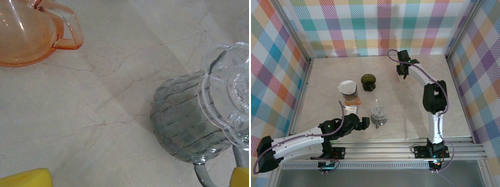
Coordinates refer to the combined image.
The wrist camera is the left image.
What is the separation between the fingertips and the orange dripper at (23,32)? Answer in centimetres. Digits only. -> 17.8
